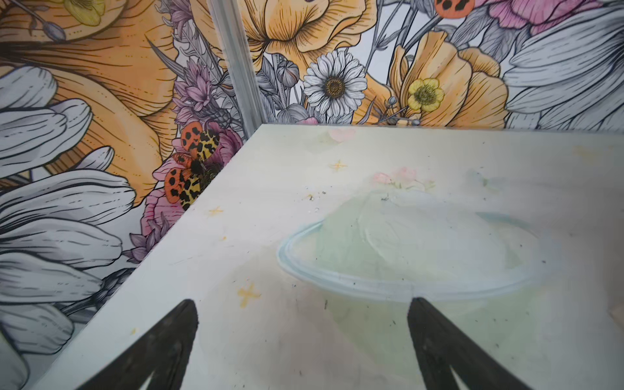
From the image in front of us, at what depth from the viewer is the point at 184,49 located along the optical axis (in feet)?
1.142

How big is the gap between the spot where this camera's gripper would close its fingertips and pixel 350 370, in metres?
0.114

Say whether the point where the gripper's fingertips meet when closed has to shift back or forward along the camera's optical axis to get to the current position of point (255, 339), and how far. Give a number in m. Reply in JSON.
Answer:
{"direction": "forward", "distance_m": 0.097}

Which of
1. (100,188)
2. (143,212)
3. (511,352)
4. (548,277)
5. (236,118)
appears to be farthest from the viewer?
(236,118)

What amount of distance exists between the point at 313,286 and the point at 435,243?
136 millimetres

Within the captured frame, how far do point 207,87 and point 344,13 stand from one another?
265 mm

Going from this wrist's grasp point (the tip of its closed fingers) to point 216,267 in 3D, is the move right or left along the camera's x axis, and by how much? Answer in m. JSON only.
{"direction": "left", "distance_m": 0.099}

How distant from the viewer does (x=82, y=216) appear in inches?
9.70

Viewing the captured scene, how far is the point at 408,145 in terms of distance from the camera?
1.194ft

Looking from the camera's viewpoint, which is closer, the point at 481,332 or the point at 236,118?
the point at 481,332

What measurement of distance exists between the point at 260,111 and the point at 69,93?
0.332 metres

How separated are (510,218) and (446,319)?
0.788 ft

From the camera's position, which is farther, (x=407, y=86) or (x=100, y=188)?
(x=407, y=86)

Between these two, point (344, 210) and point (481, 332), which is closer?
point (481, 332)

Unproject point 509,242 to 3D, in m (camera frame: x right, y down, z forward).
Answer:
(0.208, 0.052, 0.222)

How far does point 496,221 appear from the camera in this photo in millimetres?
241

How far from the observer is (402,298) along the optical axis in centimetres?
19.9

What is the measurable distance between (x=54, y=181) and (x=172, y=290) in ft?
0.513

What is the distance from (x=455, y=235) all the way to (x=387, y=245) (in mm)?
73

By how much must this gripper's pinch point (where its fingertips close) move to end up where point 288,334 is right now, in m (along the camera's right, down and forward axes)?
(-0.013, 0.068, 0.096)

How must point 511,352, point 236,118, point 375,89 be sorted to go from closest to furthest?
point 511,352
point 375,89
point 236,118

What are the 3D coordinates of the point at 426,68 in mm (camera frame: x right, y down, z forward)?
(209, -190, 373)

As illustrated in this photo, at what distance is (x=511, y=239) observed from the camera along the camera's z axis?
0.734 feet

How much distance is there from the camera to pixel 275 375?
172 millimetres

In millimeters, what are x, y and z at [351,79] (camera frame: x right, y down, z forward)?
(91, -196, 422)

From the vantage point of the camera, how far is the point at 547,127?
0.370 m

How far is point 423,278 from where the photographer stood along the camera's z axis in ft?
0.685
